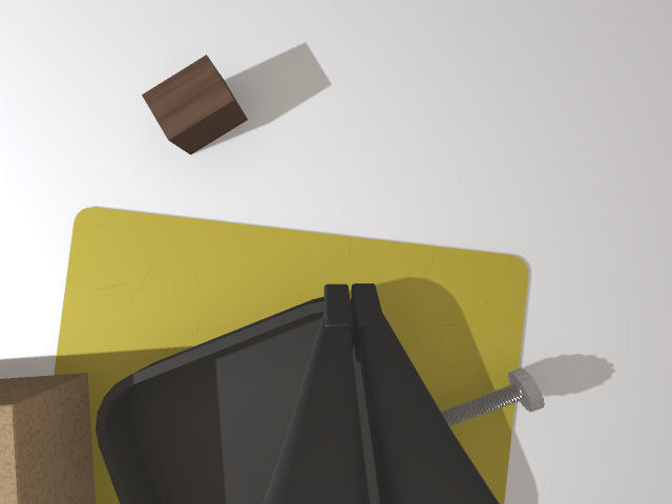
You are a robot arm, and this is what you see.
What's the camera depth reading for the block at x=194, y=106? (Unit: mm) 203 mm
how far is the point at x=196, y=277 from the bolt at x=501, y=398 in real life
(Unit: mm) 206 mm
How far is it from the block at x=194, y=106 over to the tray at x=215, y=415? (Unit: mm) 193 mm
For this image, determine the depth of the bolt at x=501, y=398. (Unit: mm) 206 mm
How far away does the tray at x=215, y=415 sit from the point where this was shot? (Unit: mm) 224 mm
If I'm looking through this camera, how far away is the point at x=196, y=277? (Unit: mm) 229 mm
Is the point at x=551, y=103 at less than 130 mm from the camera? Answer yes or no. no
